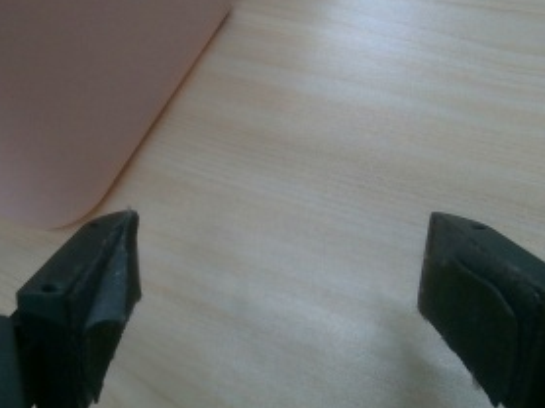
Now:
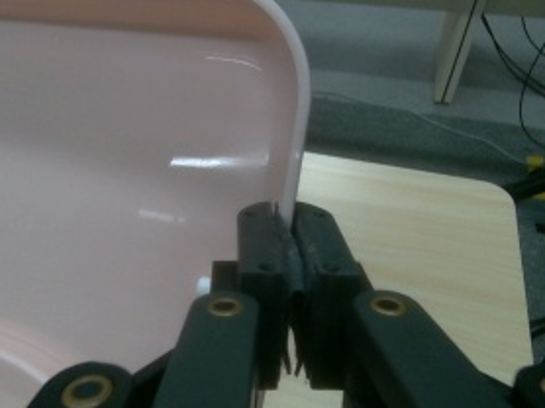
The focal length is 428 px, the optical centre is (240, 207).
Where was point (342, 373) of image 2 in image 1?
on the gripper
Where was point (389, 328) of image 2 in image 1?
on the gripper
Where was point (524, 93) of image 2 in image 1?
out of view
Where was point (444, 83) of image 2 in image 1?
out of view
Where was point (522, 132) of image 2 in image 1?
out of view
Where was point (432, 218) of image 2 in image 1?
out of view
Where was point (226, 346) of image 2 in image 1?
on the gripper
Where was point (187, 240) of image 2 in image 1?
out of view
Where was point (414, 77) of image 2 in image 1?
out of view
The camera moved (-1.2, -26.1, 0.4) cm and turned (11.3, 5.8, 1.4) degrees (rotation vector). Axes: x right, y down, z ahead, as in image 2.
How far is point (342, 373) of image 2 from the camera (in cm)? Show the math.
In image 1: it moves with the camera, so can't triangulate
Estimated depth ≈ 7.8 cm
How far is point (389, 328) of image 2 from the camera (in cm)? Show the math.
In image 1: it moves with the camera, so can't triangulate
Estimated depth ≈ 6.4 cm
